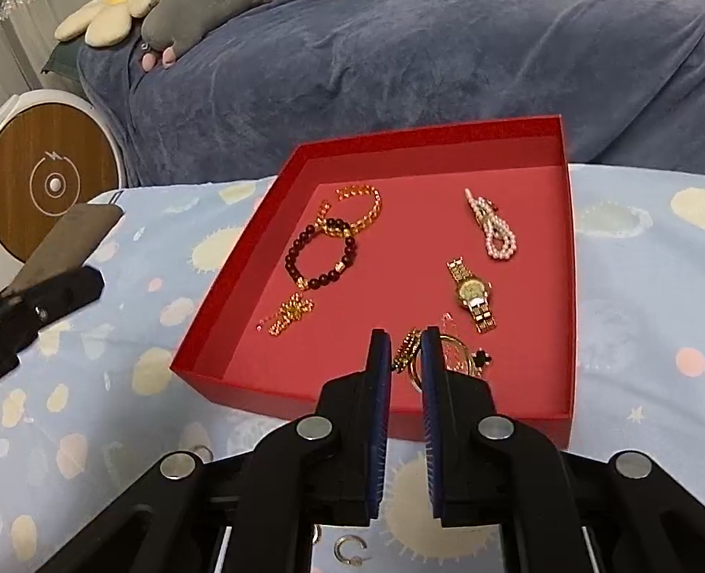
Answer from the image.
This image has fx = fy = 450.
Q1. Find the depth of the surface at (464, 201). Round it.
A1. Around 35 centimeters

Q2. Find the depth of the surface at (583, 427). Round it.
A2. Around 21 centimeters

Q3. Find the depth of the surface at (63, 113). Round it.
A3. Around 98 centimeters

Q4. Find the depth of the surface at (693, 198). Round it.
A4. Around 26 centimeters

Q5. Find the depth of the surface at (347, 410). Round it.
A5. Around 9 centimeters

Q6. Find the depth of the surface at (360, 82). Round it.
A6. Around 78 centimeters

